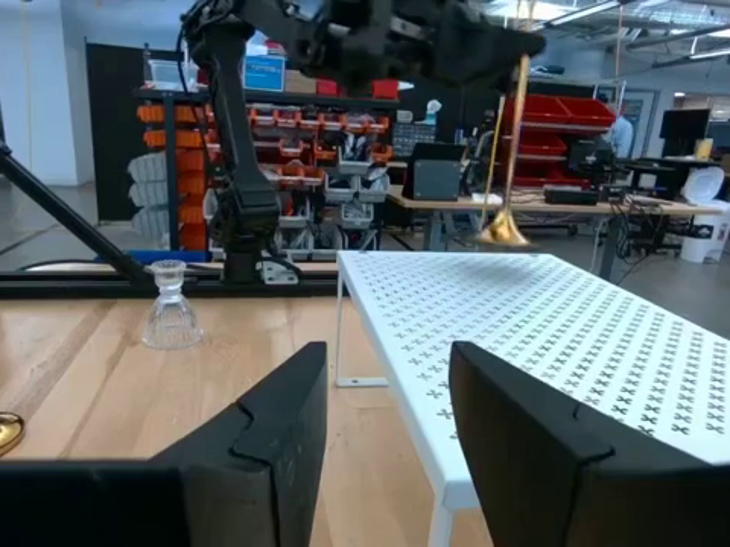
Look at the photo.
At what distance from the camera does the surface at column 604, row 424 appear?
6.9 centimetres
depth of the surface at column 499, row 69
40.2 centimetres
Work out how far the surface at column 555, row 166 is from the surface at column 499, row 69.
490.3 centimetres
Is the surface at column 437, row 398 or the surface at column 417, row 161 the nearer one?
the surface at column 437, row 398
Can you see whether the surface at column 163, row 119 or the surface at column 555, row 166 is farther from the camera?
the surface at column 555, row 166
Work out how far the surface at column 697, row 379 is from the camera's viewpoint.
25.8 centimetres
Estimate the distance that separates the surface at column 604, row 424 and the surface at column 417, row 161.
233.5 centimetres
